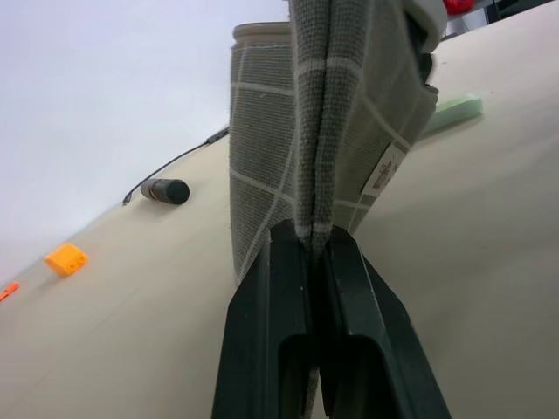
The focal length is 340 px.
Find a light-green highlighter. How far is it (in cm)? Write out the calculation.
Location: (453, 112)
Edges: (446, 101), (455, 125)
Size in the image = sqrt((455 - 446)**2 + (125 - 101)**2) = 26 px
True size ~ 2.2 cm
Distance from the camera = focal length * true size / size in the image = 340 * 2.2 / 26 = 28.8 cm
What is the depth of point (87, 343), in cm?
25.5
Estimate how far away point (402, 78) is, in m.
0.124
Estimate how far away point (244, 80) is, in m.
0.132
